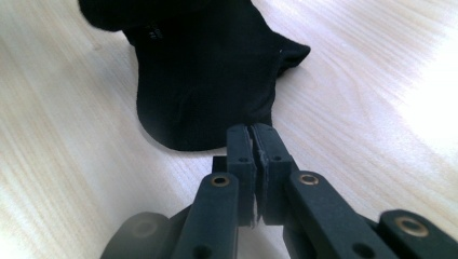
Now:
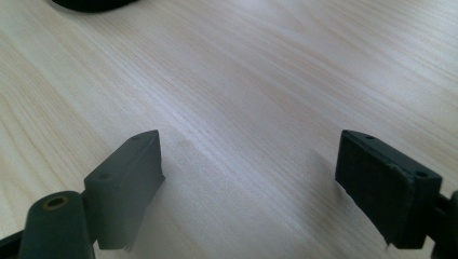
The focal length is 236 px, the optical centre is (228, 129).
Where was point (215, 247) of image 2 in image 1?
out of view
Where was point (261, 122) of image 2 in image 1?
out of view
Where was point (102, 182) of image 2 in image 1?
on the gripper
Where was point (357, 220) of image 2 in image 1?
out of view
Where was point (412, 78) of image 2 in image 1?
out of view
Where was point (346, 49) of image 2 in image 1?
out of view
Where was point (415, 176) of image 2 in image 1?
on the gripper
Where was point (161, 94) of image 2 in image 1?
out of view
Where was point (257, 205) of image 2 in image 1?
out of view
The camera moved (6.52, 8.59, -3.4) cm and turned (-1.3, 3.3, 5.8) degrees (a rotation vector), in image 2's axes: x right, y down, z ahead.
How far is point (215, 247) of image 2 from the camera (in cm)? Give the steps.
In image 1: out of view, so can't triangulate
Depth by eye ≈ 9.1 cm
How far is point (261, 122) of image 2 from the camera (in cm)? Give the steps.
In image 1: out of view, so can't triangulate
Depth by eye ≈ 11.8 cm
